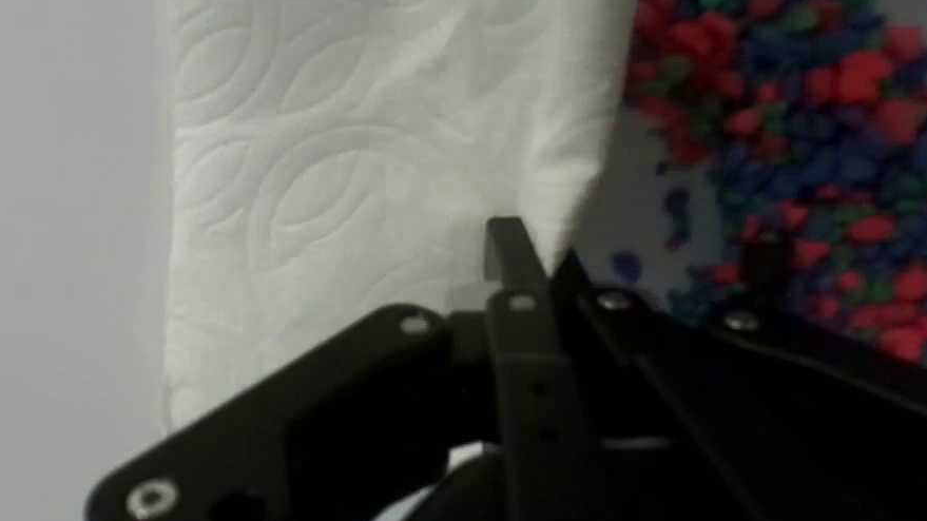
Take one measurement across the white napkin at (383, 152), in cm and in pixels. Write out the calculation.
Actual span ≈ 8.9 cm
Opposite edges: (175, 152), (605, 152)
Apparent span = 605 − 175 = 430 px
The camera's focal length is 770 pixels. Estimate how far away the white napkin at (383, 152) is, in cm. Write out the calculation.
Depth = focal length × actual span / apparent span = 770 × 8.9 / 430 = 15.9 cm
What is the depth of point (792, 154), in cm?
16.8
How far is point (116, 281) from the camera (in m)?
0.21
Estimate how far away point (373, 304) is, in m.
0.17
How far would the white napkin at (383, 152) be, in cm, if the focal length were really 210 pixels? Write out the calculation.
Depth = focal length × actual span / apparent span = 210 × 8.9 / 430 = 4.3 cm
